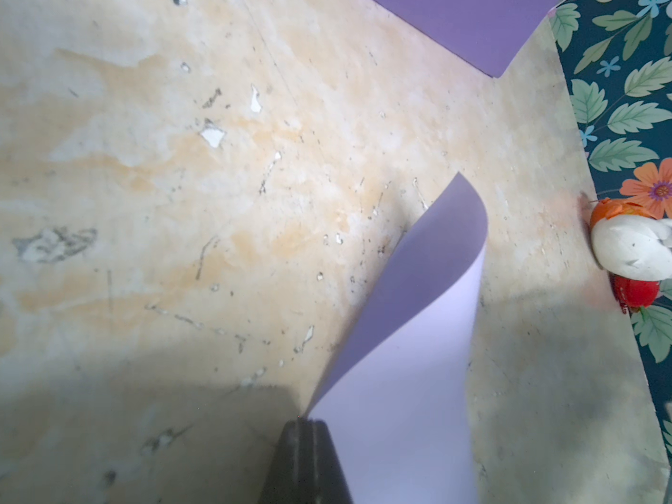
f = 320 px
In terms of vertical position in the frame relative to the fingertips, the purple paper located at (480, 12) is further up.
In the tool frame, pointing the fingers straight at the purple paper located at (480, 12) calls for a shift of 5 inches right and 5 inches up.
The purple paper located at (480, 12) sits 11 inches from the gripper's fingertips.
